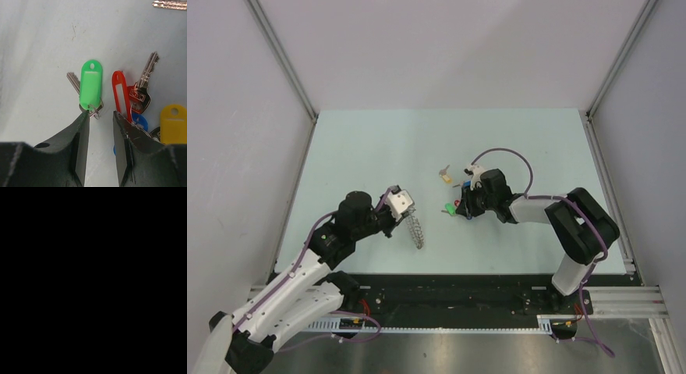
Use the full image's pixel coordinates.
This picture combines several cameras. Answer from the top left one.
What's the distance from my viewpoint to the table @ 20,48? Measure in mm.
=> 208 mm
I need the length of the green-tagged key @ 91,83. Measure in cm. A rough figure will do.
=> 5 cm
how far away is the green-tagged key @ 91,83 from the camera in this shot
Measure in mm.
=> 162 mm
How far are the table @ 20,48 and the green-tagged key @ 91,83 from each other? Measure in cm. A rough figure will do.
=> 11 cm
